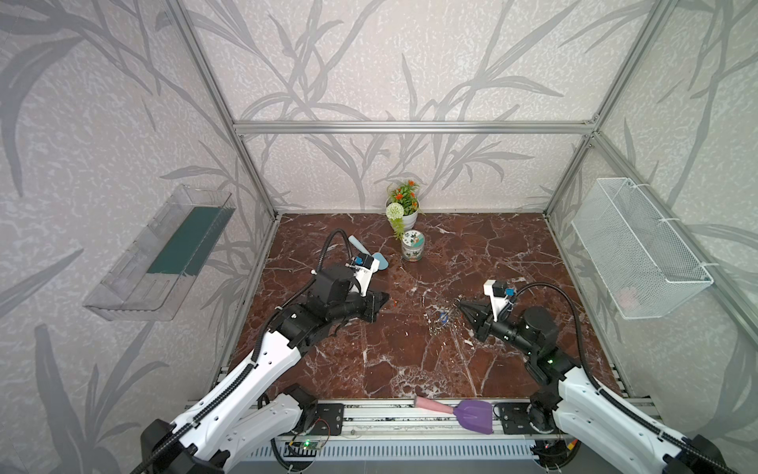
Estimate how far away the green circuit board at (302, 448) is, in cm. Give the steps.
Physical span ≈ 8.9 cm
Edge pixels: (284, 448), (320, 448)
Apparent span = 320 - 284 = 36 px
Focal length ≈ 290 px
Depth = focal length · physical span / apparent span = 290 · 8.9 / 36 = 71.7 cm
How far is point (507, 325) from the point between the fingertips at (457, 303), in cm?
13.2
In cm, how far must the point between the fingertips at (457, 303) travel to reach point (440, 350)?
19.9
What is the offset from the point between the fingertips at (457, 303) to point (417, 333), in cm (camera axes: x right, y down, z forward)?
-9.5, 12.6, 14.3
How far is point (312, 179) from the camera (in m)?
1.160
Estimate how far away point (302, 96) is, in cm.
91.6
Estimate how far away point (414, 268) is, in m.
1.073
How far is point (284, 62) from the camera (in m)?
0.839
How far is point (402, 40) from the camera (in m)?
0.803
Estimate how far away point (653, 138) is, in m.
0.786
